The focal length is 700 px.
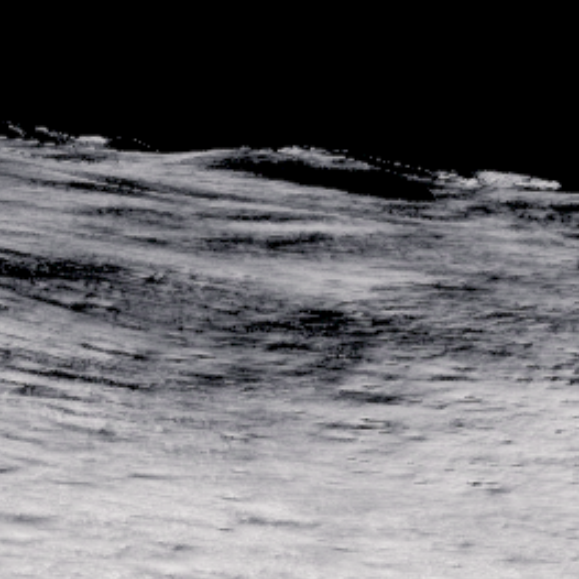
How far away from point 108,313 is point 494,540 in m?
21.6

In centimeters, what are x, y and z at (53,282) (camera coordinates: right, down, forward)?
(-1140, -17, 3375)

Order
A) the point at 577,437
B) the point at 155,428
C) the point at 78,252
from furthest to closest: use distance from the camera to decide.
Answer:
the point at 78,252 → the point at 577,437 → the point at 155,428

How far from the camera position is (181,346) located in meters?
28.9

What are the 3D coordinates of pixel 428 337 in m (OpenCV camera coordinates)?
(7.33, 2.76, 37.64)

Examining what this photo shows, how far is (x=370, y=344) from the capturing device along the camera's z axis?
34.7 m

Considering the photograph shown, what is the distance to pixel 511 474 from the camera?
1869cm

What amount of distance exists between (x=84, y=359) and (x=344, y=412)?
8.98m

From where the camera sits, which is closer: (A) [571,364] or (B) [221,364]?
(B) [221,364]

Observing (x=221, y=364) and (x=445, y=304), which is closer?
(x=221, y=364)

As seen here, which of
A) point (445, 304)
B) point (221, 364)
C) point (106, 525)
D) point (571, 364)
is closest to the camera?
point (106, 525)

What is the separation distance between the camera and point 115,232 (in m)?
56.1

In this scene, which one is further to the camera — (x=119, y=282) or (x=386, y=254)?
(x=386, y=254)

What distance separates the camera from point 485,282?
59.9m

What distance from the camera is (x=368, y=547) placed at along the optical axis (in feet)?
38.6

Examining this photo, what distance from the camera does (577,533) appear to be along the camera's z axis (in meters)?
14.3

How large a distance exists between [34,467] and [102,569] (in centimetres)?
470

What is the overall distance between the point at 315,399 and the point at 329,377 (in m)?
3.51

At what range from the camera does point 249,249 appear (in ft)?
203

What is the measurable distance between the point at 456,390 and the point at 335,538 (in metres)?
17.7

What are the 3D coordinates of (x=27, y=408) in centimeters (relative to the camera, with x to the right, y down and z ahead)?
(-648, 300, 1701)

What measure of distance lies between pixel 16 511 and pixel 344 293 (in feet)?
124

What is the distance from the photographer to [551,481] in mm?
18431
